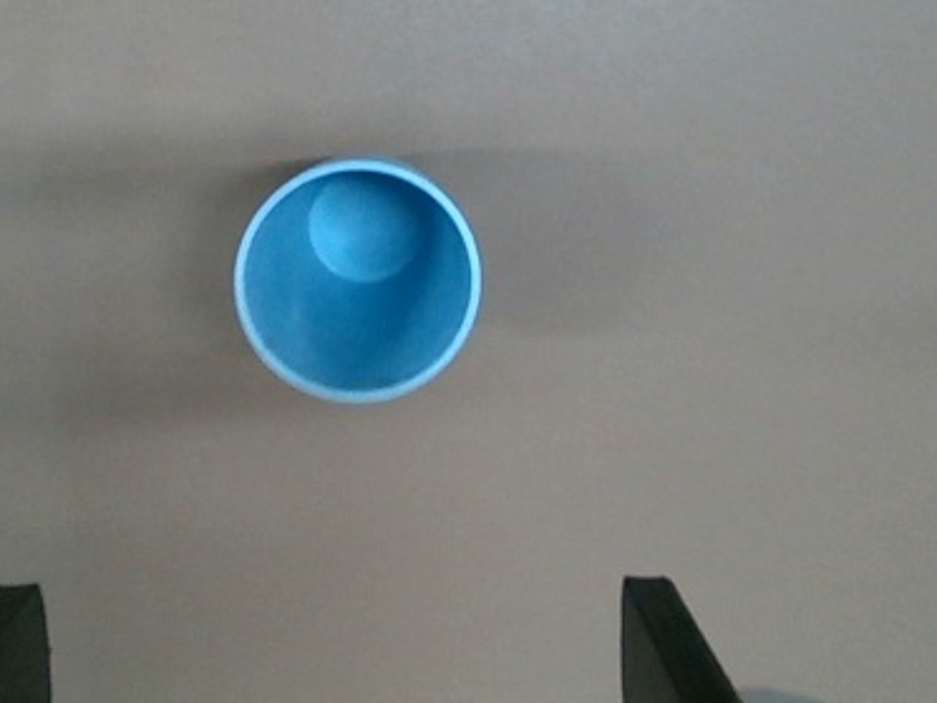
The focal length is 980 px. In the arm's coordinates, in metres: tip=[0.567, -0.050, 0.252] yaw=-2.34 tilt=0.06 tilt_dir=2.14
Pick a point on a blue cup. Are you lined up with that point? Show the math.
Blue cup: pixel (356, 258)
Going straight down, the gripper lands at: (375, 286)
Gap right in the picture ≈ -0.008 m
Gap up in the picture ≈ 0.011 m
Picture right, in the arm's axes = (cos(yaw), sin(yaw)) = (cos(-2.34), sin(-2.34)) = (-0.696, -0.718)
Picture up, in the arm's axes = (-sin(yaw), cos(yaw)) = (0.718, -0.696)
Move = gap right × picture right + gap up × picture up = -0.008 × (-0.696, -0.718) + 0.011 × (0.718, -0.696) = (0.013, -0.002) m
New position = tip + move = (0.567, -0.050) + (0.013, -0.002) = (0.580, -0.052) m
Length of the move = √(0.013² + (-0.002)²) = 0.013 m
Lined up (within 0.02 m)? 0.013 < 0.02, so yes
